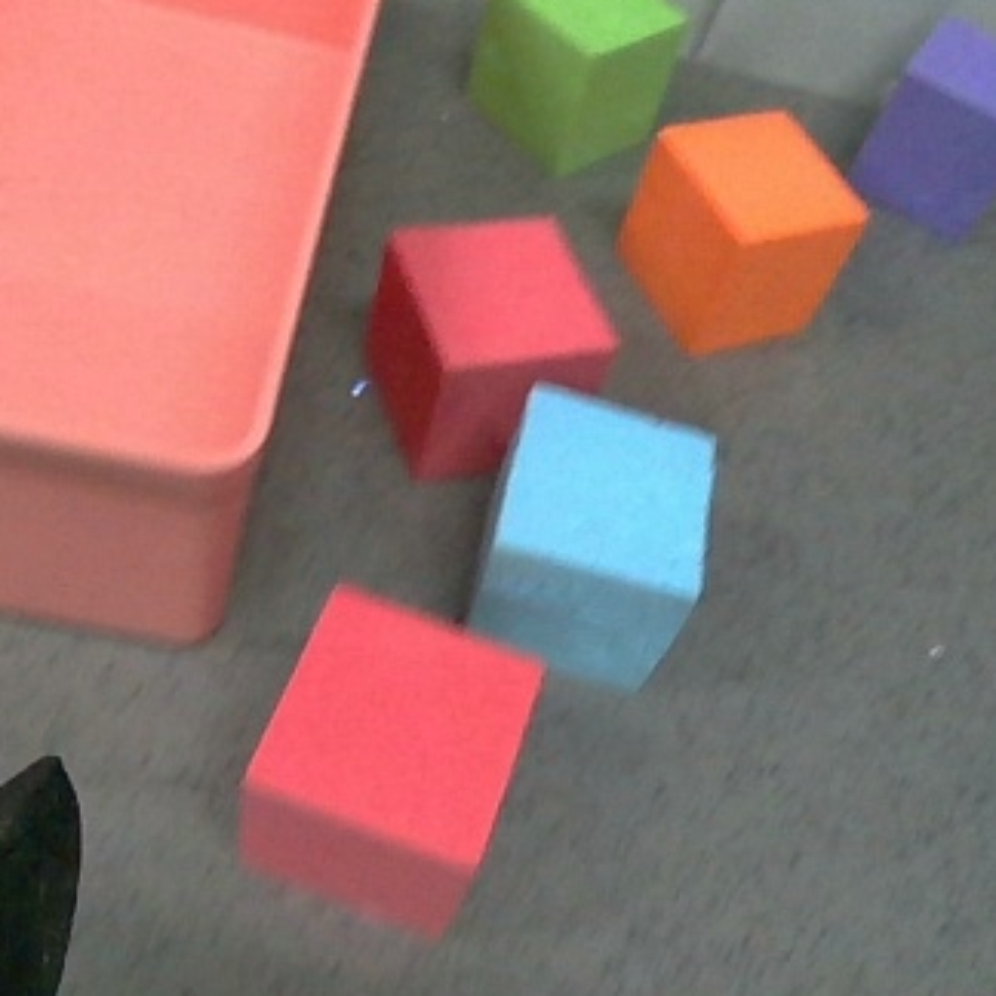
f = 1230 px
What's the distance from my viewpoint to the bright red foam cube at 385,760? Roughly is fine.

30 centimeters

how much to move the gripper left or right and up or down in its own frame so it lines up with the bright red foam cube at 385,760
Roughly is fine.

left: 3 centimeters, down: 12 centimeters

